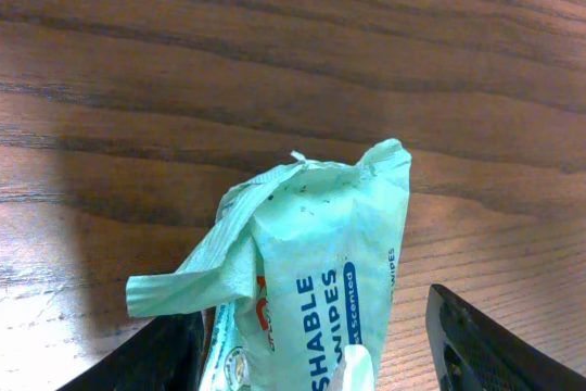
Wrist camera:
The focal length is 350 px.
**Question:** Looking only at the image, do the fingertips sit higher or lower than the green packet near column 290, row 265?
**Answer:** Lower.

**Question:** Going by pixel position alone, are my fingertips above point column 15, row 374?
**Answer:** Yes.

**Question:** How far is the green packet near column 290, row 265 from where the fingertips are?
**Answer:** 0.8 inches.

